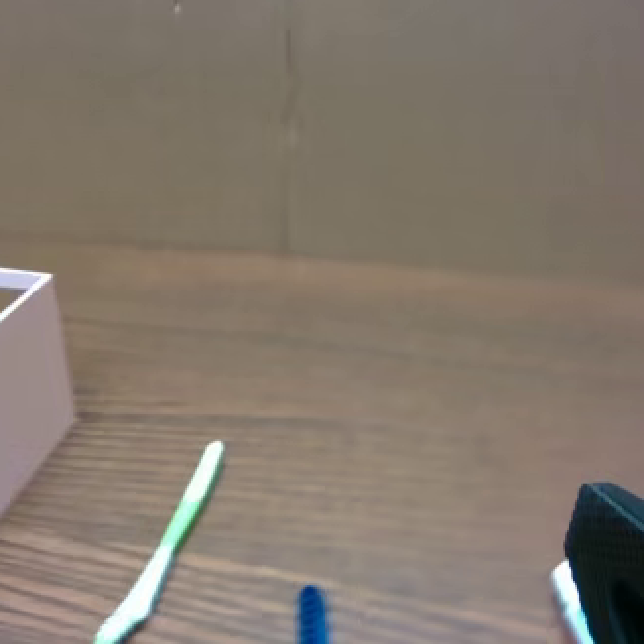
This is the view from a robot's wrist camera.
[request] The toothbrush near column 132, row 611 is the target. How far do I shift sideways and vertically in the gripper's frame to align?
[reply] left by 2.1 inches and down by 6.7 inches
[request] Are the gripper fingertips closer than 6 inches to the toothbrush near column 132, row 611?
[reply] no
